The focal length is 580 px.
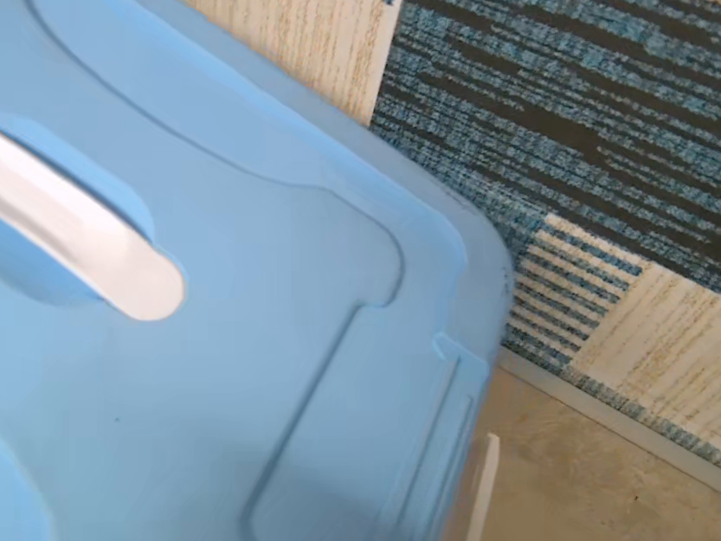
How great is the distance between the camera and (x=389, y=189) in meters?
0.255

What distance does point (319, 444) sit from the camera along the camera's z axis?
0.609ft

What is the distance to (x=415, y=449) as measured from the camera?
0.639 feet

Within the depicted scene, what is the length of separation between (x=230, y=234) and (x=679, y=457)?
0.403 m

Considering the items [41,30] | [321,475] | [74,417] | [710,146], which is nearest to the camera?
[74,417]

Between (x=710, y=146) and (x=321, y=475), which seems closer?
(x=321, y=475)

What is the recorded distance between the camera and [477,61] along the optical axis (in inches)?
15.40

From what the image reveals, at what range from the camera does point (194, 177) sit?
0.217 m

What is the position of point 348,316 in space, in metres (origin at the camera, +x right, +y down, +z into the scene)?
(-0.006, 0.016, 0.218)

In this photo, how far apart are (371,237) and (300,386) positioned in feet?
0.240

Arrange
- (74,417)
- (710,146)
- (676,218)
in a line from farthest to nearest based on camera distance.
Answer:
(676,218) → (710,146) → (74,417)

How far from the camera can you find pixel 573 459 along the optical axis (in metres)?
0.426

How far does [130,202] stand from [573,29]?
27.6cm

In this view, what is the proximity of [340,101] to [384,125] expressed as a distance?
0.126ft

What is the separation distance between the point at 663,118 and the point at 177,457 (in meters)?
0.327

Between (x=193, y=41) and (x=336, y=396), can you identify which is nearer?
(x=336, y=396)

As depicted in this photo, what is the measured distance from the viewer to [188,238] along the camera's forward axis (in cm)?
20.4

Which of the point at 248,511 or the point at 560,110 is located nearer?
the point at 248,511

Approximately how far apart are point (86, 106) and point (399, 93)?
10.23 inches

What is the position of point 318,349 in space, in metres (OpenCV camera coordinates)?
(-0.016, 0.026, 0.205)

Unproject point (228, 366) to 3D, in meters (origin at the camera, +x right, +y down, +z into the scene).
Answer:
(-0.044, 0.030, 0.188)

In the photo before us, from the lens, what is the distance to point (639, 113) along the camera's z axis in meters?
0.369

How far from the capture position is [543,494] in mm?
403
